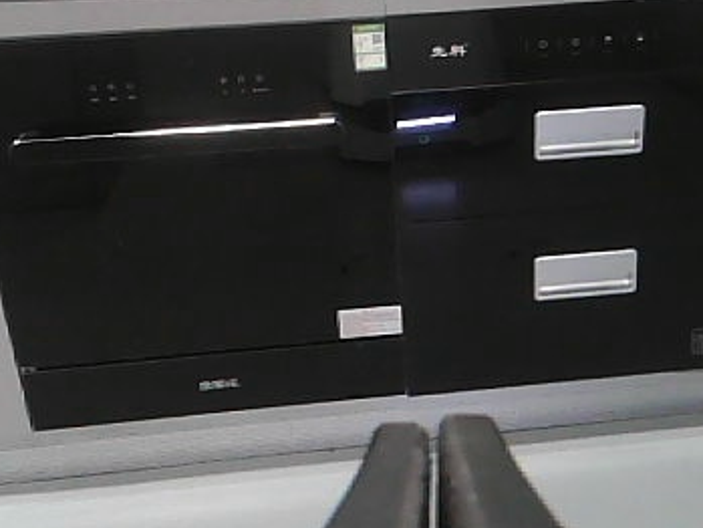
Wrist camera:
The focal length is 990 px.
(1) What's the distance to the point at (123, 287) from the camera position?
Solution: ~1517 millimetres
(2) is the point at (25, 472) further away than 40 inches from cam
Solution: Yes
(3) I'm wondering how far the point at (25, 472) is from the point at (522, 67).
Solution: ~1017 millimetres
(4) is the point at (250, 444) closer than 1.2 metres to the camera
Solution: No
